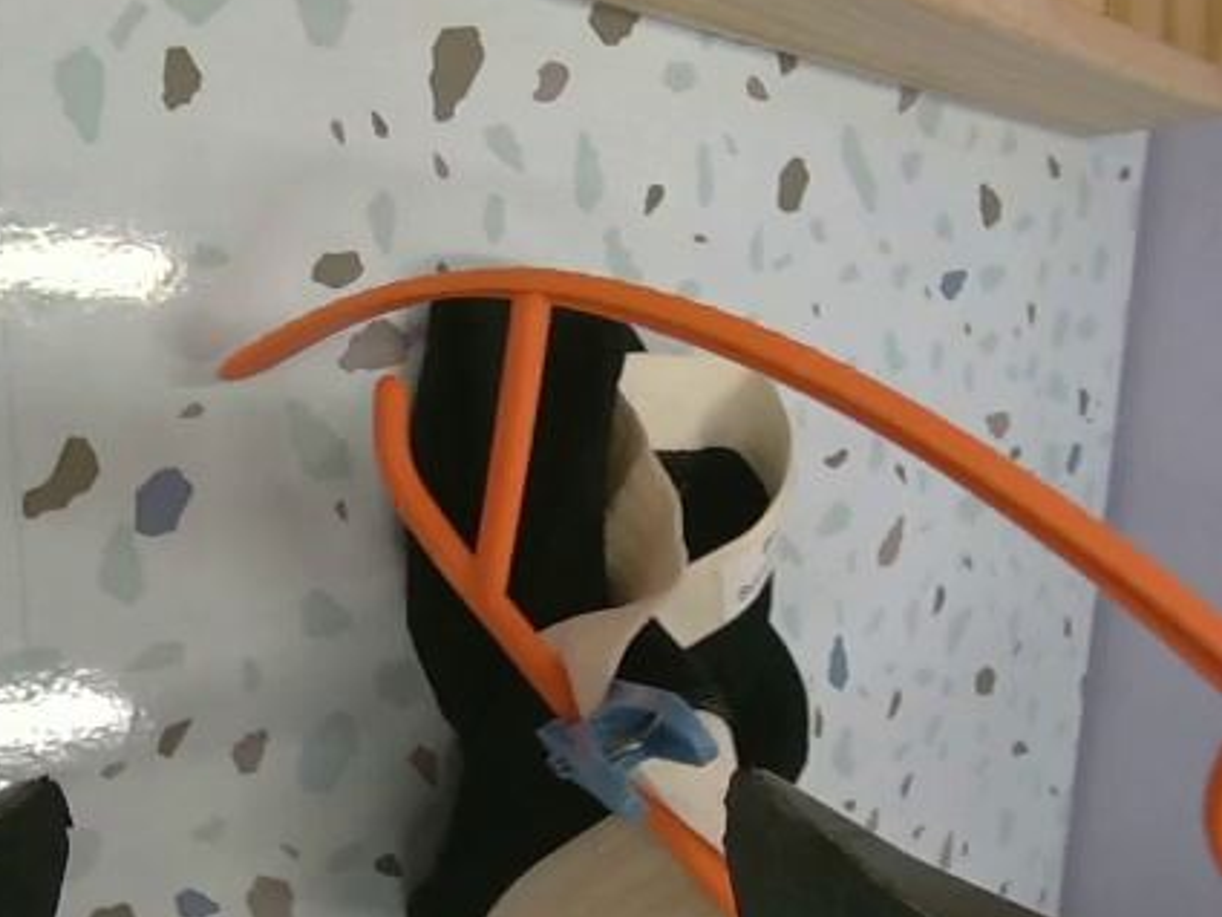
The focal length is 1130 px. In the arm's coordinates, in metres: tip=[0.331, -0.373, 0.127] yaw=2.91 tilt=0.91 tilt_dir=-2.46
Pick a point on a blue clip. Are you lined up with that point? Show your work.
Blue clip: at (598, 736)
Where the gripper would land, going straight down: (78, 651)
Error right in the image ~ 0.066 m
Error up in the image ~ -0.010 m
Image right, in the arm's axes = (cos(yaw), sin(yaw)) = (cos(2.91), sin(2.91)) = (-0.973, 0.230)
Image up, in the arm's axes = (-sin(yaw), cos(yaw)) = (-0.230, -0.973)
Move = error right * image right + error up * image up = 0.066 * (-0.973, 0.230) + (-0.010) * (-0.230, -0.973) = (-0.062, 0.025) m
New position = tip + move = (0.331, -0.373) + (-0.062, 0.025) = (0.269, -0.348) m
Length of the move = sqrt((-0.062)**2 + 0.025**2) = 0.067 m
Lined up (within 0.02 m)? 0.067 >= 0.02, so no
